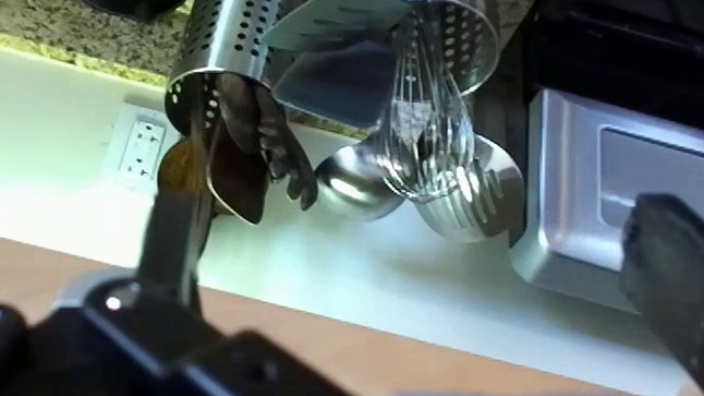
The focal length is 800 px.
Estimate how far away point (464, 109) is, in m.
0.656
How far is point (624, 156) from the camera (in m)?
0.730
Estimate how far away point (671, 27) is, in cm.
82.0
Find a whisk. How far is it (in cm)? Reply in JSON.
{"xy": [423, 124], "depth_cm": 68.4}
